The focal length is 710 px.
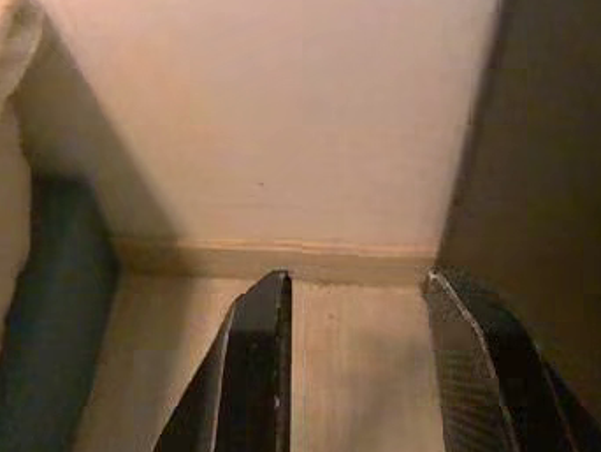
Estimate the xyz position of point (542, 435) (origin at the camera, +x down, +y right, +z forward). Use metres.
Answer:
(0.021, 0.024, 0.073)

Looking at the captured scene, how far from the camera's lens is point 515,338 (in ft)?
0.279

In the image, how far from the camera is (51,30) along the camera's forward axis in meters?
0.688

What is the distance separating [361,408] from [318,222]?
9.13 inches

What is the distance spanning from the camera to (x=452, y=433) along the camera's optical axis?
9.6 centimetres

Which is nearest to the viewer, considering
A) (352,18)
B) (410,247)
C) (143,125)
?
(352,18)

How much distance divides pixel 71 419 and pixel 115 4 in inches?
18.46

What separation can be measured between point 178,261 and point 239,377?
0.902 m

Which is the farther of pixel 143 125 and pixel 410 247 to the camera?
pixel 410 247

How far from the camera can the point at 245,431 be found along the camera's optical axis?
7.3 centimetres

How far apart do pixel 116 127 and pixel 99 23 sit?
0.461 ft

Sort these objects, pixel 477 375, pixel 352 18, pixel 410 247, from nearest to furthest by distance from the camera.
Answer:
1. pixel 477 375
2. pixel 352 18
3. pixel 410 247

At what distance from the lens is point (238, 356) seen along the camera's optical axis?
8.2cm

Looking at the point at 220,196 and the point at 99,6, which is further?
the point at 220,196

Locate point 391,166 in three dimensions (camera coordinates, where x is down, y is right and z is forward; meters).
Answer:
(-0.067, 0.102, 0.815)

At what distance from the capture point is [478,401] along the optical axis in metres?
0.084

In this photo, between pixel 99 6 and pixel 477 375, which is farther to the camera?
pixel 99 6

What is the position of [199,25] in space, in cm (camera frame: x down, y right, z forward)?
(-18.8, -9.6, 67.6)

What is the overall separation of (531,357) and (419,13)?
0.608 m

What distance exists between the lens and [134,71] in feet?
2.378

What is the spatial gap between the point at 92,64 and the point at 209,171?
186 millimetres

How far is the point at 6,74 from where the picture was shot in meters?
0.623

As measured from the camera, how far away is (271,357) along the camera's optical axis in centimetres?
8.1
